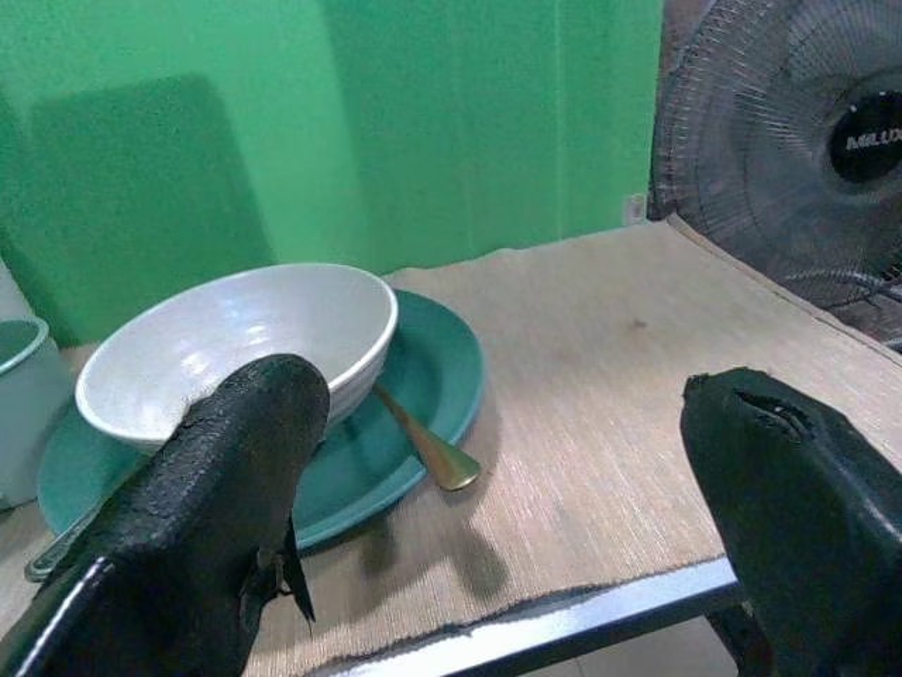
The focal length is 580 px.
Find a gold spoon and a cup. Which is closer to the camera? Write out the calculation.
Gold spoon: pixel (453, 468), depth ≈ 23.8 cm
Cup: pixel (35, 380), depth ≈ 29.4 cm
Compare the depths: 23.8 < 29.4
Closer to the camera: gold spoon
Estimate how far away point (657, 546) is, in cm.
24.0
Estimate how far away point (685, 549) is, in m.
0.24
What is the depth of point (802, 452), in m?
0.07
